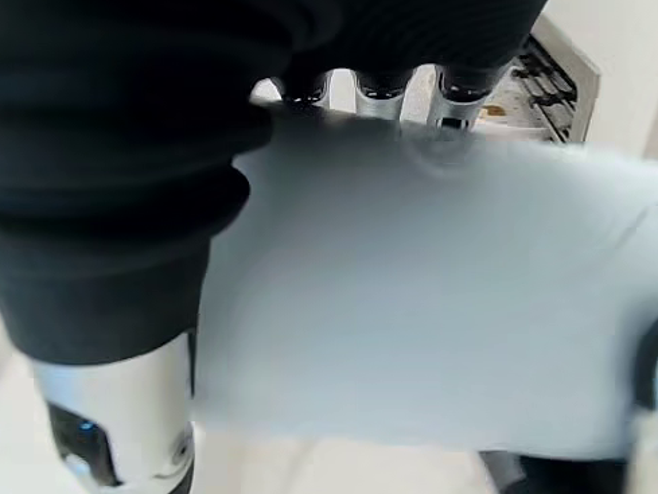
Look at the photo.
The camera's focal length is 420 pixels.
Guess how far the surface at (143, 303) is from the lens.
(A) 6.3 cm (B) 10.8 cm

(A)

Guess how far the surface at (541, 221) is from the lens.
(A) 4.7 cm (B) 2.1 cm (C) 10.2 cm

(C)

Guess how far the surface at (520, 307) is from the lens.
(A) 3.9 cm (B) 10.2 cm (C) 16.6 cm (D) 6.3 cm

(B)

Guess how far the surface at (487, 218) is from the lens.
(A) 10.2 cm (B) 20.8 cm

(A)

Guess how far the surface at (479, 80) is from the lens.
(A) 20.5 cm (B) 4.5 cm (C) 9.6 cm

(C)

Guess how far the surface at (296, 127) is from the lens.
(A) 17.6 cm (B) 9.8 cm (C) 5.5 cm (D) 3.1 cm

(B)

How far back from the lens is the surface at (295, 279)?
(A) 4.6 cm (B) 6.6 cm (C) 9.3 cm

(C)

